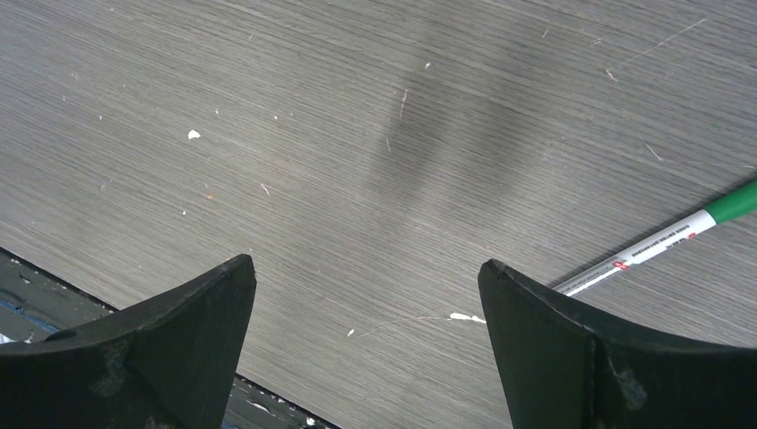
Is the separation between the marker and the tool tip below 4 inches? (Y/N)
N.
